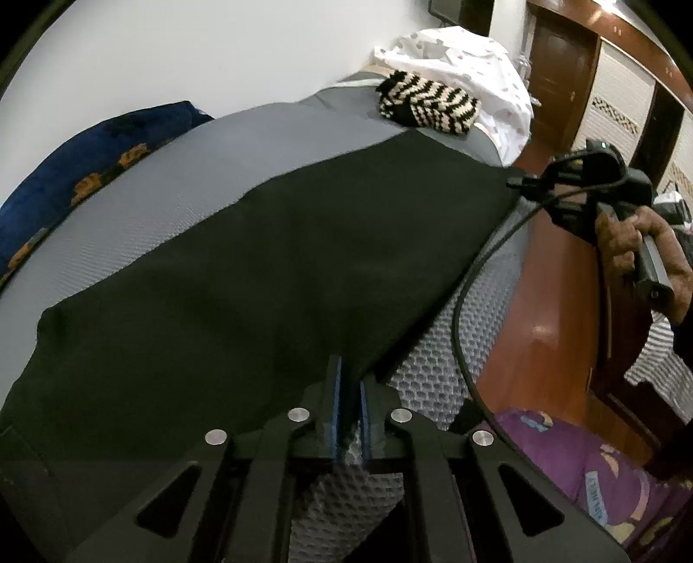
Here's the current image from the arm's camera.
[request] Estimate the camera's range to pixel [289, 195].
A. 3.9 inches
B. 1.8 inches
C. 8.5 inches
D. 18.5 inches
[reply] C
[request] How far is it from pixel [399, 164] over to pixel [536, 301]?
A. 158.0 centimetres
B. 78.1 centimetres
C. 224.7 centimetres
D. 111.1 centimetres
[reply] D
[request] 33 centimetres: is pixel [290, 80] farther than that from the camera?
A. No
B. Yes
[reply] B
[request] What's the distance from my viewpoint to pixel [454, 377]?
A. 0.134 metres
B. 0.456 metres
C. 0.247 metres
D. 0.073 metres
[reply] A
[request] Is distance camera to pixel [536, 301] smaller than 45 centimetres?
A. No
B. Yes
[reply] A
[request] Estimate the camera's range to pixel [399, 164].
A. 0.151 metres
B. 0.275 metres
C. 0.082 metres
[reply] B
